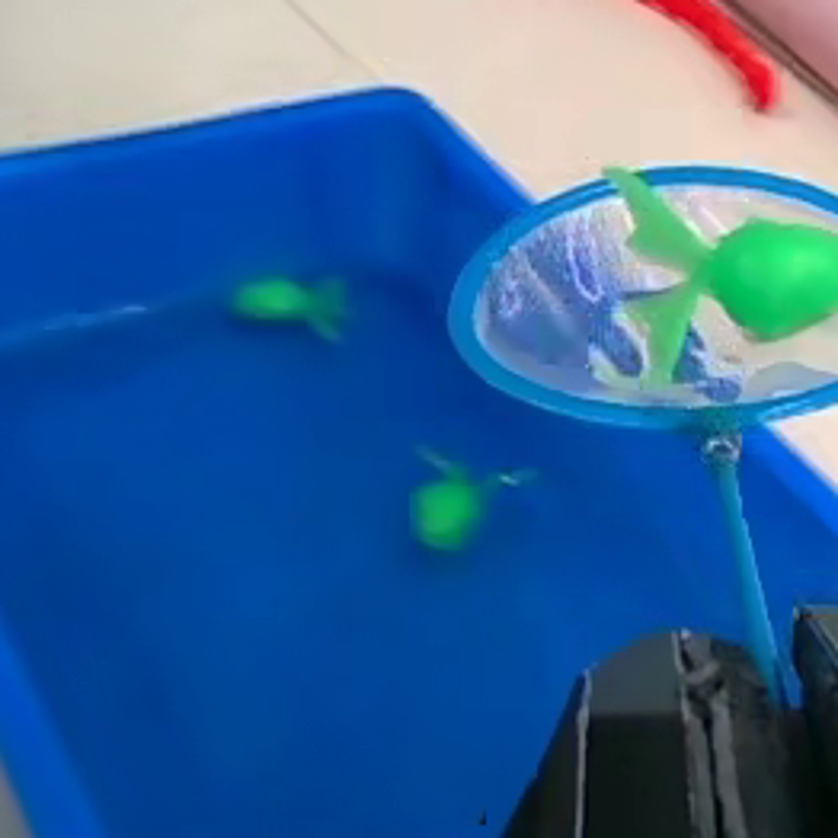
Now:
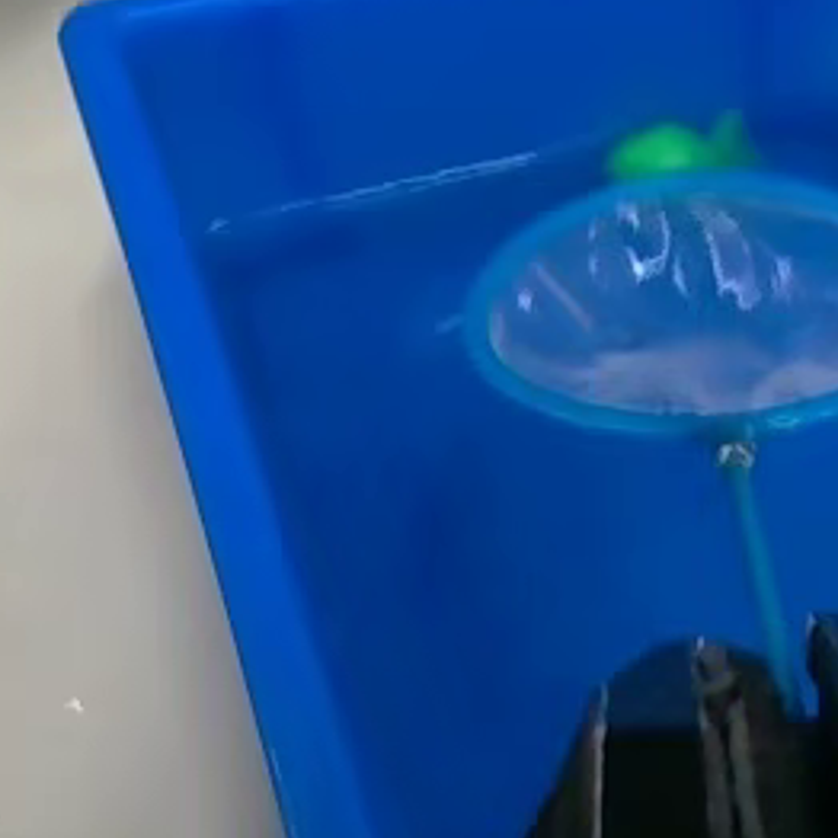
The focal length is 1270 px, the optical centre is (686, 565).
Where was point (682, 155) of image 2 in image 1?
[272, 302]
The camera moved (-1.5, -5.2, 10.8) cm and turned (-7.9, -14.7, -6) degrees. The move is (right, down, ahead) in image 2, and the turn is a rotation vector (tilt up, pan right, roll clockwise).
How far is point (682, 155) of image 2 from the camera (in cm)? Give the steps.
Match in image 1: (272, 302)
Lens distortion: small
Corrected for the turn = (272, 302) rotated by (7.9, 14.7, 6) degrees = (640, 104)
Disparity in y = 104 - 155 = -51 px
Pixels from centre = 104 - 565 = -461 px
Depth = (focal length * move down - pixels from centre * move ahead) / disparity = (1270 * (-5.2) - (-461) * 10.8) / (-51) = (-6604 - (-4978.8)) / (-51) = -1625.2 / (-51) = 31.9 cm
